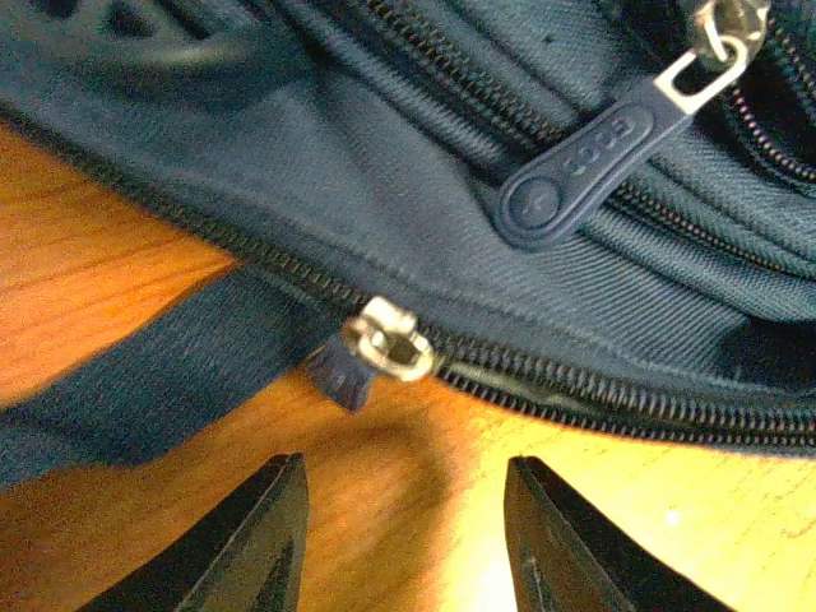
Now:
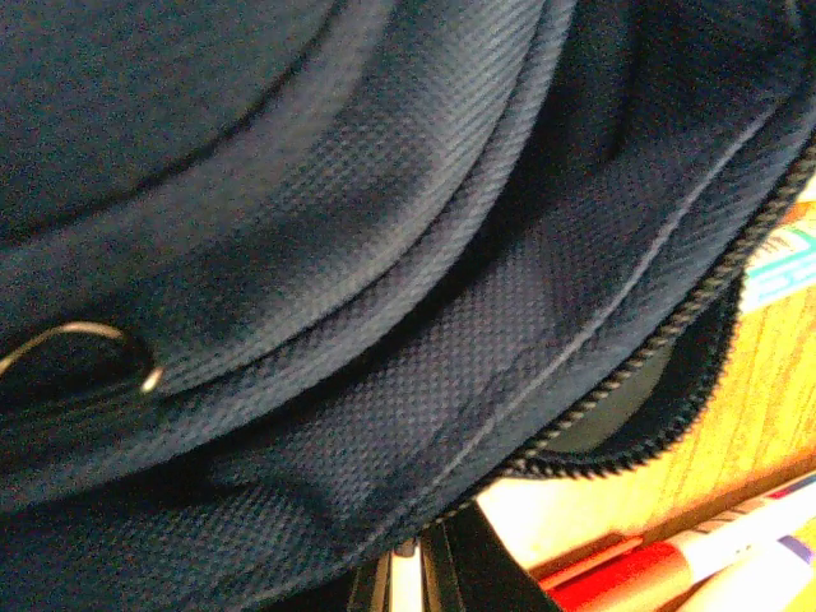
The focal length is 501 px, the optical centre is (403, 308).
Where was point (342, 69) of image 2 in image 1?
out of view
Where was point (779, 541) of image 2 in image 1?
out of view
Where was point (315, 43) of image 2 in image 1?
out of view
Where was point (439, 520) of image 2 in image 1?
on the gripper
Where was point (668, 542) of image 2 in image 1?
out of view
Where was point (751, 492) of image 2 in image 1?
out of view
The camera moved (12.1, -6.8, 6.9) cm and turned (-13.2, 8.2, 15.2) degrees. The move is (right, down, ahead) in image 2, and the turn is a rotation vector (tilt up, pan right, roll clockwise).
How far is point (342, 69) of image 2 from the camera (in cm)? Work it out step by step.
In image 1: out of view, so can't triangulate
Estimated depth ≈ 6.9 cm
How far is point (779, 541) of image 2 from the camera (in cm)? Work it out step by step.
In image 1: out of view, so can't triangulate
Estimated depth ≈ 13.0 cm
